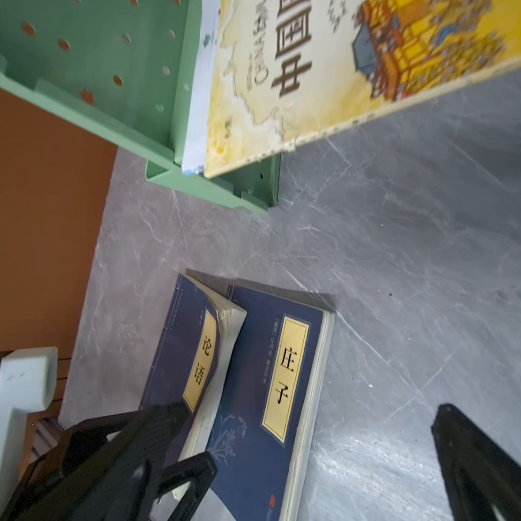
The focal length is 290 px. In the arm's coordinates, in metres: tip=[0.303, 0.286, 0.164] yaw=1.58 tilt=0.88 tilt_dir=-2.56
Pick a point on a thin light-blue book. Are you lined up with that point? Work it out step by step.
Thin light-blue book: at (196, 103)
Going straight down, the gripper lands at: (414, 372)
Gap right in the image: about -0.092 m
Gap up in the image: about 0.163 m
Image right, in the arm's axes = (cos(yaw), sin(yaw)) = (cos(1.58), sin(1.58)) = (-0.009, 1.000)
Image up, in the arm's axes = (-sin(yaw), cos(yaw)) = (-1.000, -0.009)
Move = gap right * image right + gap up * image up = -0.092 * (-0.009, 1.000) + 0.163 * (-1.000, -0.009) = (-0.162, -0.093) m
New position = tip + move = (0.303, 0.286) + (-0.162, -0.093) = (0.141, 0.193) m
Length of the move = sqrt((-0.162)^2 + (-0.093)^2) = 0.187 m
Lined up (within 0.02 m)? 0.187 >= 0.02, so no
